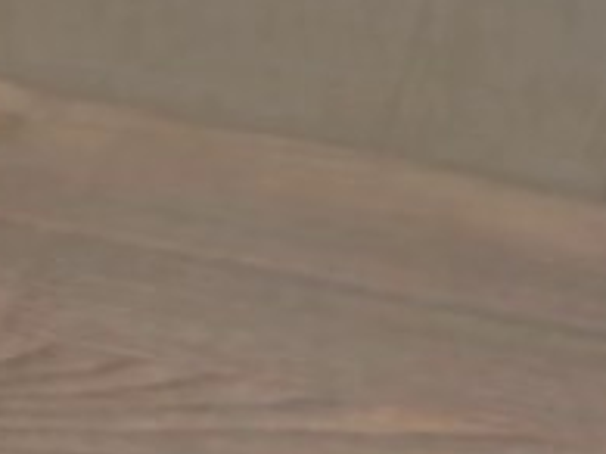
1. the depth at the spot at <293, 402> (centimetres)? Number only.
41.0
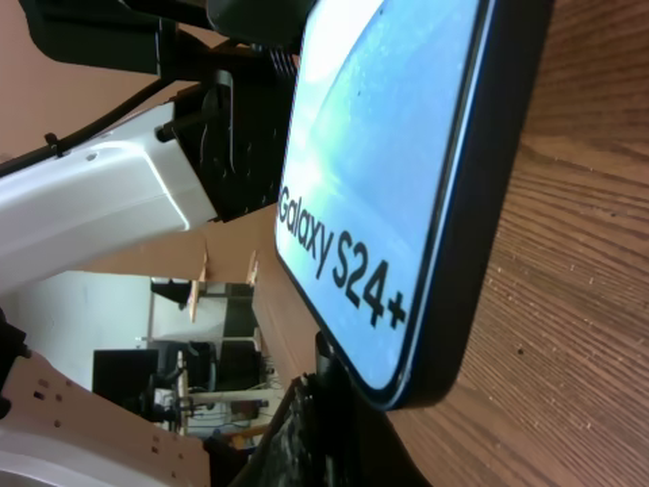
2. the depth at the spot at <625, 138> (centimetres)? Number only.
20.0
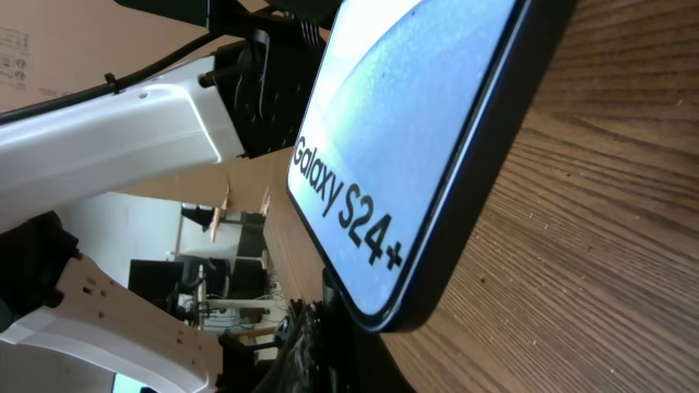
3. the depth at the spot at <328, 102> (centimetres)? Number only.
9.5
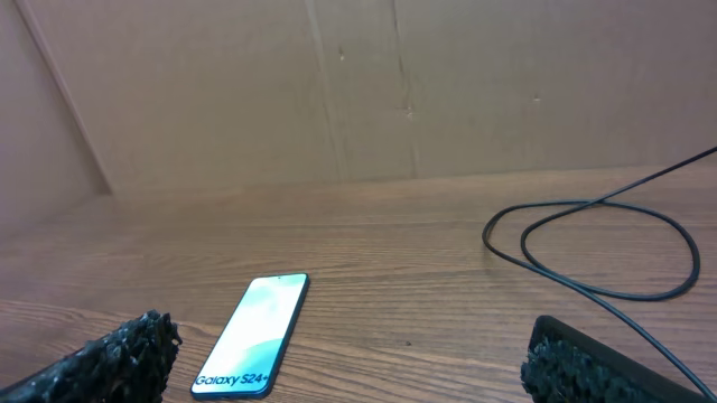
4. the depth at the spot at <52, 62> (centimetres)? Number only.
85.7
